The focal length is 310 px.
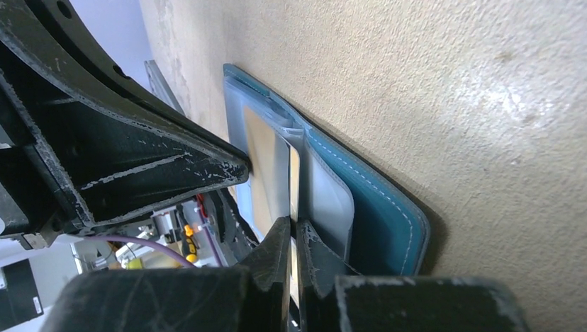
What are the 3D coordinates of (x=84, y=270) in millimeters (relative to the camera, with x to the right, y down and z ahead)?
(-734, 369, 1077)

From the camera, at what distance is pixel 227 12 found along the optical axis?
0.173 metres

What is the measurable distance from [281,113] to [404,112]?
0.068m

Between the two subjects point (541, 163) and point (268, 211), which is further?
point (268, 211)

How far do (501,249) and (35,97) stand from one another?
16.7 cm

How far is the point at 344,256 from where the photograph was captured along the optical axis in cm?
11.3

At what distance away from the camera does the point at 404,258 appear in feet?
0.300

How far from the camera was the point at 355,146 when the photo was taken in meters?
0.106

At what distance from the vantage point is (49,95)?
0.127 metres

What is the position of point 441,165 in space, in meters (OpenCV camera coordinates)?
(0.037, 0.000, 0.077)

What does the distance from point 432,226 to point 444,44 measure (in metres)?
0.048

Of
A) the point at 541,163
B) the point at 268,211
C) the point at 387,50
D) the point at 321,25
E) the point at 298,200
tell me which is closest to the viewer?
the point at 541,163

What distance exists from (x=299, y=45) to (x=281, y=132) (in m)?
0.036

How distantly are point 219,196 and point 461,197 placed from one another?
29.8cm

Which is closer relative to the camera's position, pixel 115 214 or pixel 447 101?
pixel 447 101

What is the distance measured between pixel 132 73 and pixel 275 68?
21.14 inches

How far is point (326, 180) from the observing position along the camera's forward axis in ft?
0.388

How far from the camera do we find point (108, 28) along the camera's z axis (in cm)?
51.4

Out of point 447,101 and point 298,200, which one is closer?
point 447,101

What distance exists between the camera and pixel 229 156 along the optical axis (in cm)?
16.4

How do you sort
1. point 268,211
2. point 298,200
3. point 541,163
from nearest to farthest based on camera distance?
point 541,163
point 298,200
point 268,211

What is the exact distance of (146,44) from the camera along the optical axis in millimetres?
549

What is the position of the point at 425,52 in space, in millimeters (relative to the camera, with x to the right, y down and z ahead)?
(31, -27, 71)
